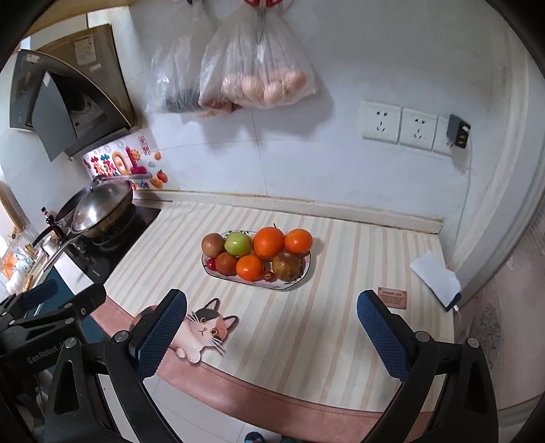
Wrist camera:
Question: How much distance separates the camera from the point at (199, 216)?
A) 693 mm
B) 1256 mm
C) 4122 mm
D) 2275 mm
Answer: A

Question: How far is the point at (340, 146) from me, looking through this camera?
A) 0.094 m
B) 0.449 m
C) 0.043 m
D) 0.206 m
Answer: B

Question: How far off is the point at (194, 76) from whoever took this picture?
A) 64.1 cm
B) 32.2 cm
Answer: B

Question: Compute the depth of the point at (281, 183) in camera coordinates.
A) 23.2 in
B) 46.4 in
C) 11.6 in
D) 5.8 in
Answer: A

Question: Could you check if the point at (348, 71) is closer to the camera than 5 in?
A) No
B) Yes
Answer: A

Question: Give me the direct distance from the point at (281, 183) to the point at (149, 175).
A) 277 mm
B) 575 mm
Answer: B

